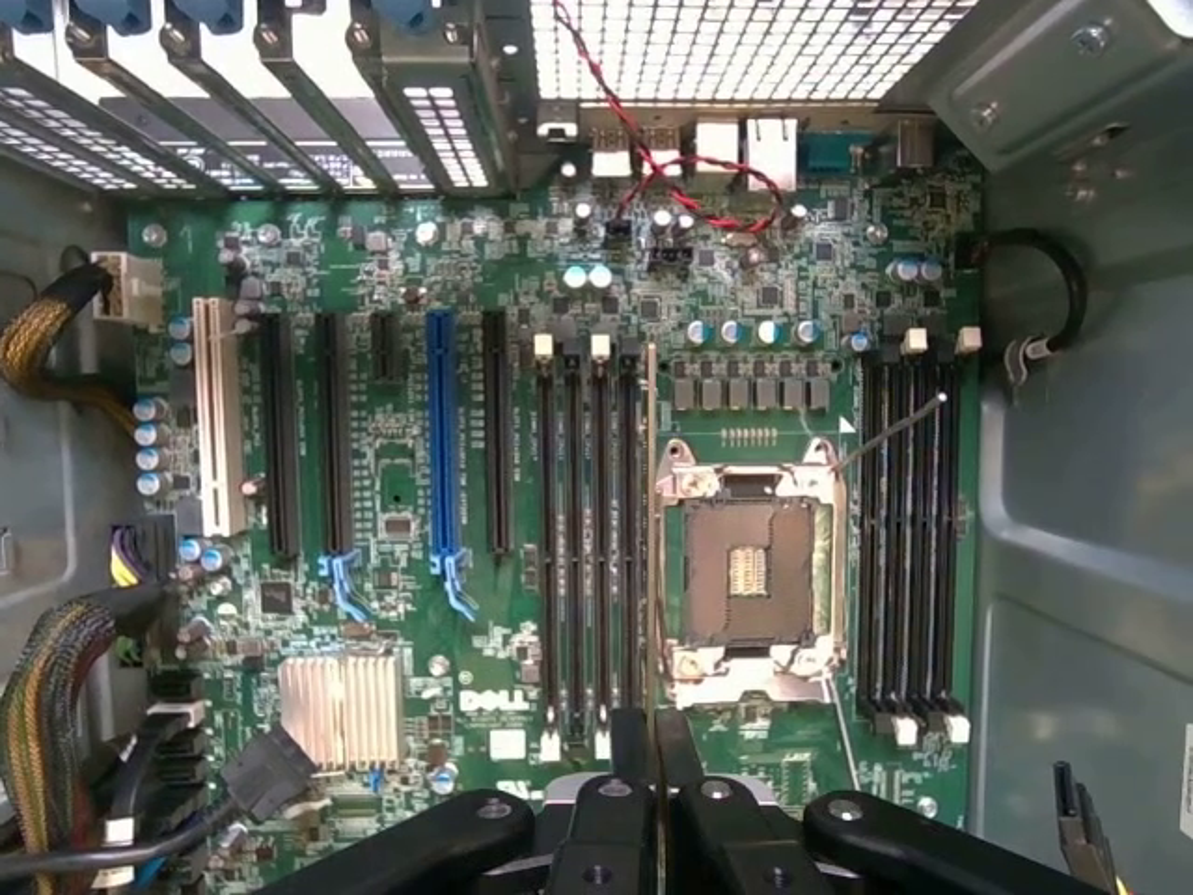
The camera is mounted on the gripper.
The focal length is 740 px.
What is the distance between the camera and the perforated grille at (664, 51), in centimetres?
20.3 centimetres
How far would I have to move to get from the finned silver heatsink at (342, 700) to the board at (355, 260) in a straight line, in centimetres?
16.7 centimetres
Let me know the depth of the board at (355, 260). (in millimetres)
275 millimetres
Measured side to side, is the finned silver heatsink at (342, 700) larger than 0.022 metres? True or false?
True
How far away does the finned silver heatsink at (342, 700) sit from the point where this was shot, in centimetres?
27.9 centimetres
